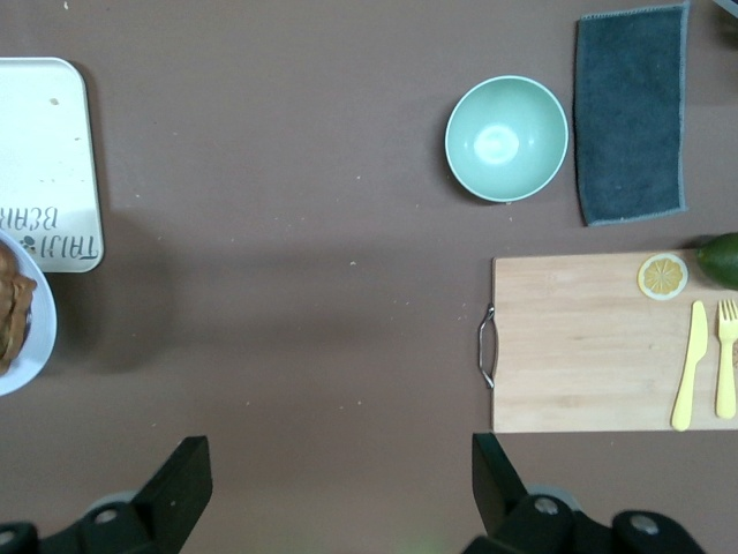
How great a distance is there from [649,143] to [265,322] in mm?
527

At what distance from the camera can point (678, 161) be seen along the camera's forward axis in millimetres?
529

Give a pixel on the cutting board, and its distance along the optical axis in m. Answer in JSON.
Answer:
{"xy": [601, 344], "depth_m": 0.572}

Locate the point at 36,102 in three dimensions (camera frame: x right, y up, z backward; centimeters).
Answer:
(-42.4, 22.3, -55.9)

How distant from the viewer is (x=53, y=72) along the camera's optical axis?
0.550m

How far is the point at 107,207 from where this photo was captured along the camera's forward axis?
58.2cm

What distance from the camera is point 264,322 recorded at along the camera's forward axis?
1.967 ft

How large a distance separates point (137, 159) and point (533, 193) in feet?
1.648

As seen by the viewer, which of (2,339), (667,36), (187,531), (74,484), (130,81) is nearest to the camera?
(187,531)

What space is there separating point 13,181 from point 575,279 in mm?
738

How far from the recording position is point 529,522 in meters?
0.099

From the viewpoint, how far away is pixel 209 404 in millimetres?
627

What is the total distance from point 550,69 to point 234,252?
0.448 meters

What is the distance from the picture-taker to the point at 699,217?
54.4cm

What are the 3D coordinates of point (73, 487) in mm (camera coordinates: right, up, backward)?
(-451, -315, -667)

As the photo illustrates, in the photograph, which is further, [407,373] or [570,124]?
[407,373]

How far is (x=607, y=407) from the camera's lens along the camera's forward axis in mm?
587

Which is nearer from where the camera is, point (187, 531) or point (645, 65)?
point (187, 531)
